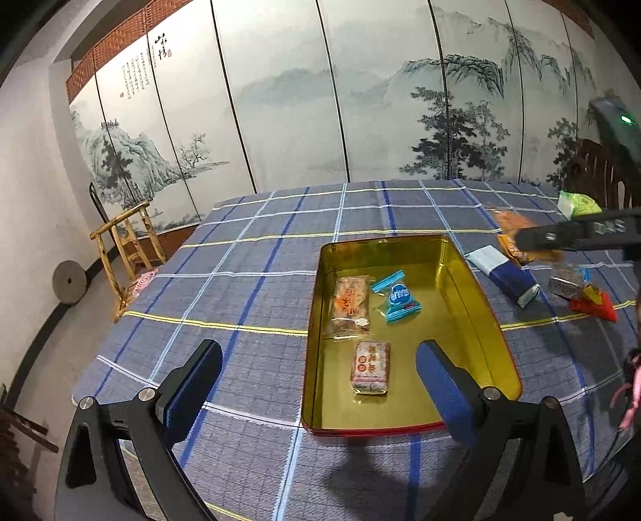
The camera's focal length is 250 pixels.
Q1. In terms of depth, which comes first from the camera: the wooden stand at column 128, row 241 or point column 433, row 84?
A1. point column 433, row 84

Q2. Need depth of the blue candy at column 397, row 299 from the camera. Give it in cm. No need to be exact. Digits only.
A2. 27

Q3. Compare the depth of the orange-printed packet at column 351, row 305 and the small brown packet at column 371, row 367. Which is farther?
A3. orange-printed packet

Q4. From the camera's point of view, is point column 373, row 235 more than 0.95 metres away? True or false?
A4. False.

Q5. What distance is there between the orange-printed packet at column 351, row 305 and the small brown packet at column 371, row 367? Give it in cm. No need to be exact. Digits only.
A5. 9

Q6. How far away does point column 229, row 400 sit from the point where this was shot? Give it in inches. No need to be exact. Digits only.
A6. 9

